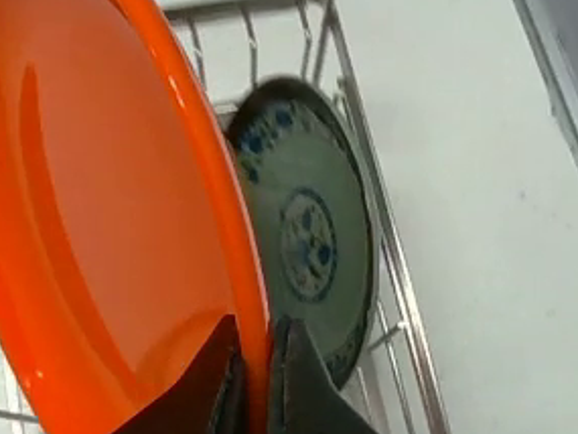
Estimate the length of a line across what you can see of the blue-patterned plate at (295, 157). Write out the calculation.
True size ≈ 13.8 cm
Opposite edges: (274, 78), (350, 374)
Size in the image = sqrt((350 - 274)^2 + (374 - 78)^2) = 306 px
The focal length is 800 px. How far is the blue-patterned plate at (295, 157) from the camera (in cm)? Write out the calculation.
Depth = focal length * true size / size in the image = 800 * 13.8 / 306 = 36.1 cm
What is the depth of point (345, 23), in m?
0.51
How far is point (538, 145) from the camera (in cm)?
49.8
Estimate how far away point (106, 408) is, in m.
0.22
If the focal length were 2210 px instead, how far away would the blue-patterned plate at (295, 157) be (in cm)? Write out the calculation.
Depth = focal length * true size / size in the image = 2210 * 13.8 / 306 = 99.7 cm
